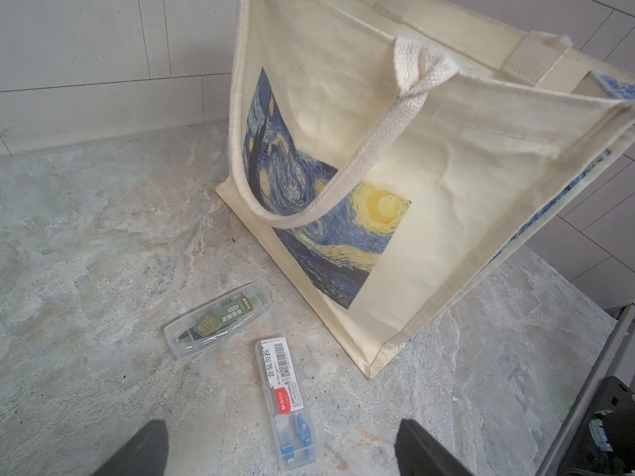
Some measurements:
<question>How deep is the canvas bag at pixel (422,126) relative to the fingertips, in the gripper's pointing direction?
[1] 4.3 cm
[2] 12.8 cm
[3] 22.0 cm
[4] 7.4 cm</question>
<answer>2</answer>
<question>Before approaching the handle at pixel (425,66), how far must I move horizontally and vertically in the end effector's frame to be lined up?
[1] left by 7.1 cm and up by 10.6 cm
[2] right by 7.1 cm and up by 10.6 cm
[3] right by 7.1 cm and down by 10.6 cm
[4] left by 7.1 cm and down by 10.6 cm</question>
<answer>2</answer>
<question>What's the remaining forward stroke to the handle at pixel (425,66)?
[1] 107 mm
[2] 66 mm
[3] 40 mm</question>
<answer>1</answer>
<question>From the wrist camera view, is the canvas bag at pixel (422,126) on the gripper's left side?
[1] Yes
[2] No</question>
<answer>2</answer>
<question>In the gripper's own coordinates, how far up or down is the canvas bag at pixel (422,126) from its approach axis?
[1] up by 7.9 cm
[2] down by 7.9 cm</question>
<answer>1</answer>
